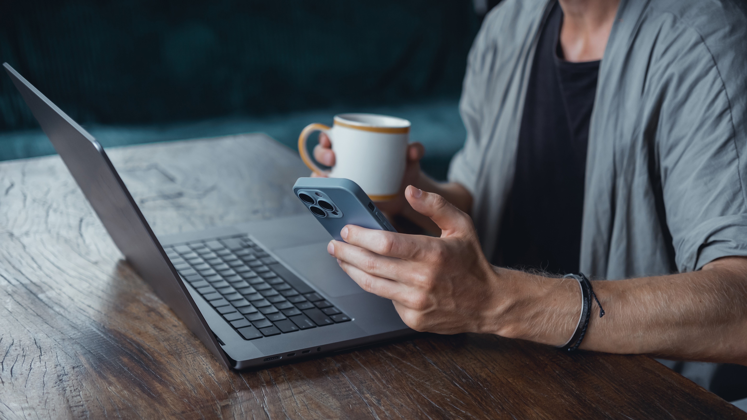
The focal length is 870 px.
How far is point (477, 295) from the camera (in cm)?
77.2
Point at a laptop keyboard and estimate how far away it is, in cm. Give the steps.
Location: (252, 288)
Edge pixels: (165, 247), (347, 320)
Apparent size = sqrt((347 - 165)^2 + (320 - 247)^2) = 196 px
True size: about 19.3 cm
Distance = focal length * true size / apparent size = 870 * 19.3 / 196 = 85.7 cm
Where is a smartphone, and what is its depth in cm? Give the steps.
Location: (339, 205)
Edge pixels: (293, 185), (396, 230)
Apparent size = sqrt((396 - 293)^2 + (230 - 185)^2) = 112 px
True size: about 9.3 cm
Distance = focal length * true size / apparent size = 870 * 9.3 / 112 = 72.2 cm
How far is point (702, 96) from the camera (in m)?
0.957
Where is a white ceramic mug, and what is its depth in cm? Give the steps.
Location: (364, 151)
Edge pixels: (301, 131), (406, 163)
Apparent size = sqrt((406 - 301)^2 + (163 - 131)^2) = 110 px
True size: about 12.0 cm
Distance = focal length * true size / apparent size = 870 * 12.0 / 110 = 94.9 cm
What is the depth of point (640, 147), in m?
1.052
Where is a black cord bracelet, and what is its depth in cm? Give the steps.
Location: (584, 312)
Edge pixels: (574, 350), (588, 279)
Apparent size = sqrt((588 - 574)^2 + (350 - 279)^2) = 72 px
True size: about 6.6 cm
Distance = focal length * true size / apparent size = 870 * 6.6 / 72 = 79.8 cm
